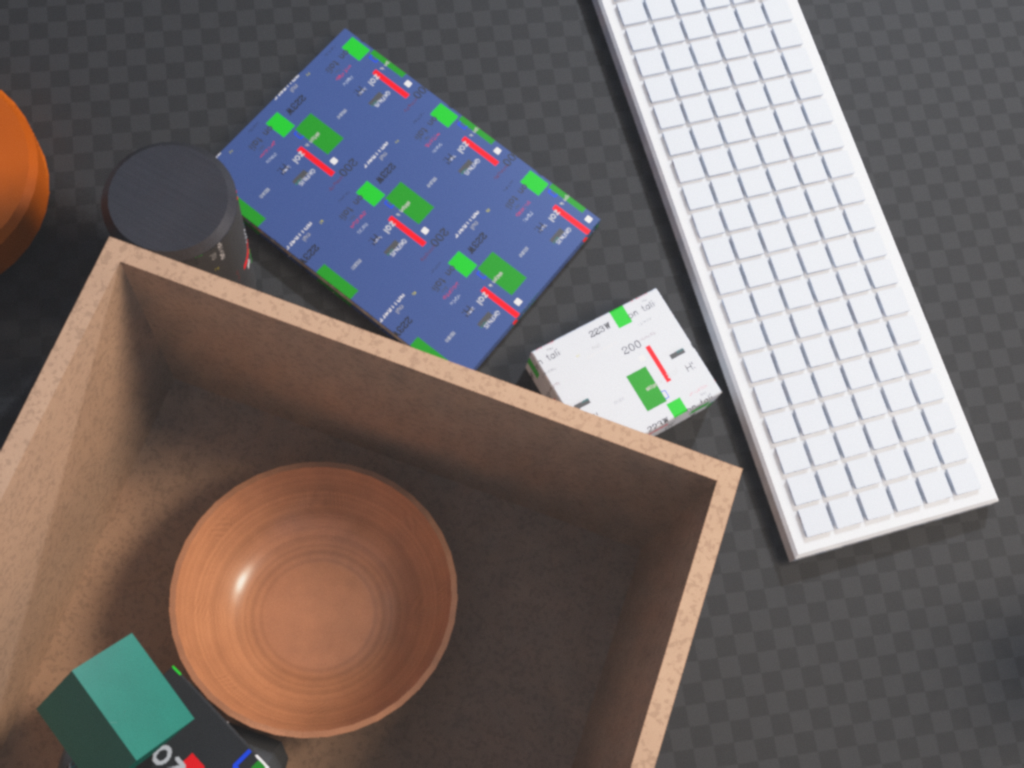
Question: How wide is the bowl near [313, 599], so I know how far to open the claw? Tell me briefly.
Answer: Looks like 14.4 centimeters.

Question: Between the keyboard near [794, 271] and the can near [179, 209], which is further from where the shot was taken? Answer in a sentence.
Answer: The keyboard lies farther out.

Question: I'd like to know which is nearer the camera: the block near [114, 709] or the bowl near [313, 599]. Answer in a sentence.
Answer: The block is closest.

